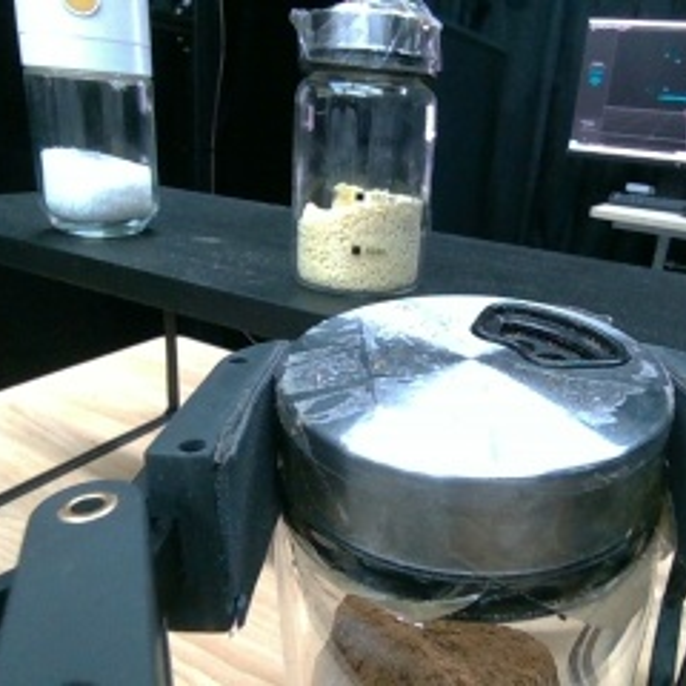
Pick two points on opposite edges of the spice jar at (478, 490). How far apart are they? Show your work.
Actual size ≈ 4.7 cm
Endpoints: (284, 490), (661, 490)
Size in pixels = 661 - 284 = 377 px
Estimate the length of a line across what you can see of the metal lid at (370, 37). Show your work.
Actual size ≈ 5.3 cm
Endpoints: (298, 37), (438, 37)
Size in pixels = 438 - 298 = 140 px
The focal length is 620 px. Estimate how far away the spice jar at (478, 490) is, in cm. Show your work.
Distance = focal length × actual size / size in pixels = 620 × 4.7 / 377 = 7.7 cm
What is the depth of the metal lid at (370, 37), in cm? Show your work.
Distance = focal length × actual size / size in pixels = 620 × 5.3 / 140 = 23.5 cm
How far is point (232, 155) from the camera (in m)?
1.573
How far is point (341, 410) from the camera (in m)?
0.076
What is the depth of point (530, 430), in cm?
7.2
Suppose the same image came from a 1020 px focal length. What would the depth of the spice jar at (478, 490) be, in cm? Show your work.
Distance = focal length × actual size / size in pixels = 1020 × 4.7 / 377 = 12.7 cm
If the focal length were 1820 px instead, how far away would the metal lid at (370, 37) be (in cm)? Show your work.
Distance = focal length × actual size / size in pixels = 1820 × 5.3 / 140 = 68.9 cm
